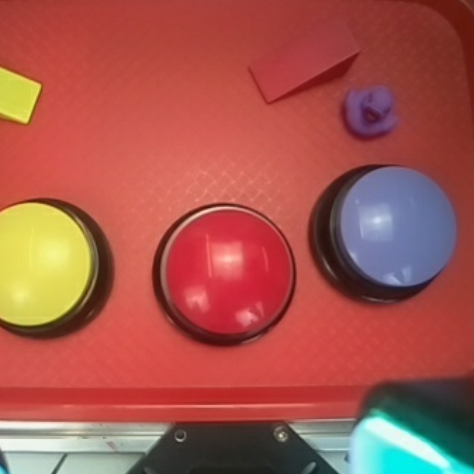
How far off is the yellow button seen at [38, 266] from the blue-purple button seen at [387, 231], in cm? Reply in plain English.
The blue-purple button seen at [387, 231] and the yellow button seen at [38, 266] are 20.6cm apart.

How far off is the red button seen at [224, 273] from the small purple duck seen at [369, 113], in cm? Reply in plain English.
The small purple duck seen at [369, 113] and the red button seen at [224, 273] are 14.2cm apart.

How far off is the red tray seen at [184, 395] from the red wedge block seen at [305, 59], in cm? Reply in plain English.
The red wedge block seen at [305, 59] and the red tray seen at [184, 395] are 23.3cm apart.

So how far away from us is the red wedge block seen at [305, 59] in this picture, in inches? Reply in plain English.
The camera is separated from the red wedge block seen at [305, 59] by 11.9in.

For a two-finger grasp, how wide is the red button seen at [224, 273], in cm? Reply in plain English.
To fit around the red button seen at [224, 273], the fingers should spread 8.2cm.

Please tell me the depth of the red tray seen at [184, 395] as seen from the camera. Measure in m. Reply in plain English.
The camera sees the red tray seen at [184, 395] at a depth of 0.290m.

